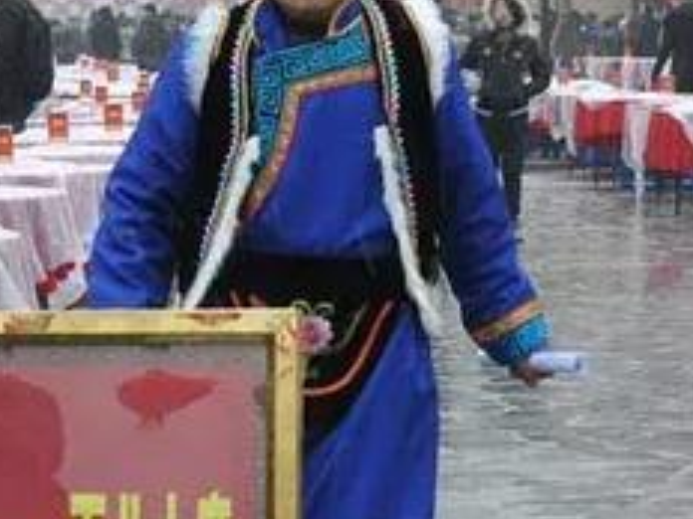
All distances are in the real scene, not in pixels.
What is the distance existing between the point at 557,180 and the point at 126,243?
2611 centimetres

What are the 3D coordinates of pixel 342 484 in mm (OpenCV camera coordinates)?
(-8, 380, 5488)

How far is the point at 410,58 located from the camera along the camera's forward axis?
5.67m

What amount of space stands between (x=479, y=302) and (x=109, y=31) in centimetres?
4449

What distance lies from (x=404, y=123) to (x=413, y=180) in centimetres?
10

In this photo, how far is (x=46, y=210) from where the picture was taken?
44.6 ft

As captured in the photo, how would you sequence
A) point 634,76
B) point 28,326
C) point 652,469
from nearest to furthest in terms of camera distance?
point 28,326
point 652,469
point 634,76

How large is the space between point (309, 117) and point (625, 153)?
23005 millimetres

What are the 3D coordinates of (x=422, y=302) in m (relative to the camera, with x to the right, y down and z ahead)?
(0.13, 0.07, 5.61)

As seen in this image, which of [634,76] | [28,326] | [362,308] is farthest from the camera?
[634,76]

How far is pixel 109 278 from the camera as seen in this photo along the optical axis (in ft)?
18.3

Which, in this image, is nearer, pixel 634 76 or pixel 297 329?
pixel 297 329

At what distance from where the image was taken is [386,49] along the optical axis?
5.64 metres

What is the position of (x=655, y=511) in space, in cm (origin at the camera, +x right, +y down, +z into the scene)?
(100, 82, 1054)

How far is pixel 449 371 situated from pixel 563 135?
18.1m

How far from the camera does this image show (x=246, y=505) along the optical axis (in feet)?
13.4

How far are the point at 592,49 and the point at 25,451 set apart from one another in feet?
199

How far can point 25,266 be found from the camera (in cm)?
1143

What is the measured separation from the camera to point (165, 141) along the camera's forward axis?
5633 mm

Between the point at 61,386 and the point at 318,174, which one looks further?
the point at 318,174

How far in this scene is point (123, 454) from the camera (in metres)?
4.07

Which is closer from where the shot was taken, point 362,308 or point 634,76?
point 362,308

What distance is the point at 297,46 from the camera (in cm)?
563
